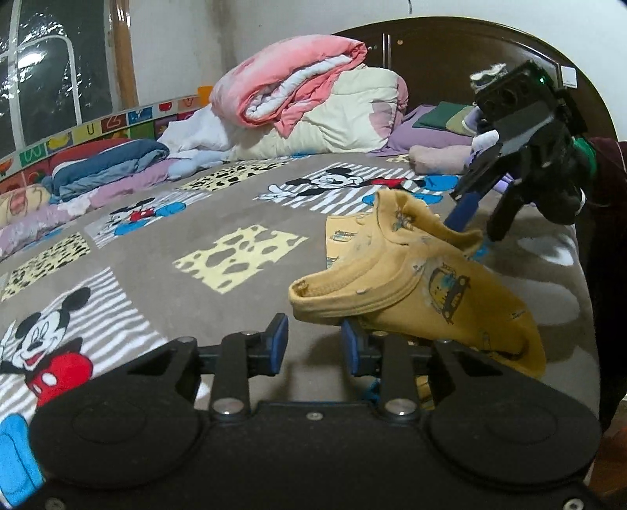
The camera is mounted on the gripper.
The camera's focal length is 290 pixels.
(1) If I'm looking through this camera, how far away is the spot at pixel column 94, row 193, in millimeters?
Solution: 910mm.
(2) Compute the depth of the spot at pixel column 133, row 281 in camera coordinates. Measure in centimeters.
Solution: 33.5cm.
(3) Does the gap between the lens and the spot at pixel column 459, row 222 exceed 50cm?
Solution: No.
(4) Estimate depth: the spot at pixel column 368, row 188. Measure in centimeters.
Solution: 52.5cm.
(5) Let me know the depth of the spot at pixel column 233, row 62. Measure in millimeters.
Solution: 1694mm.
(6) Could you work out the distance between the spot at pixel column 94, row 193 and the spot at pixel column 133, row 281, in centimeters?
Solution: 90.6cm.
